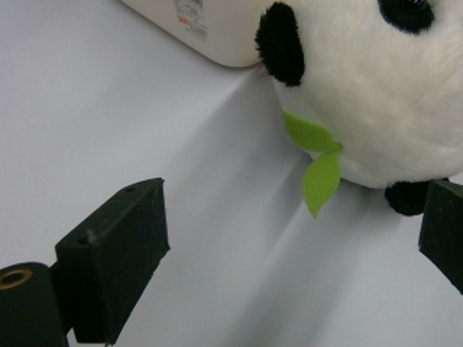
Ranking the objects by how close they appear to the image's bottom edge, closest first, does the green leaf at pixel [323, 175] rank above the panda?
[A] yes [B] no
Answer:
A
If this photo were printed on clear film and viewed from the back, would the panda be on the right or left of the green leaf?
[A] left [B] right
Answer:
A
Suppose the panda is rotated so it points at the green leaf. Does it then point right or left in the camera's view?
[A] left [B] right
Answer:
A
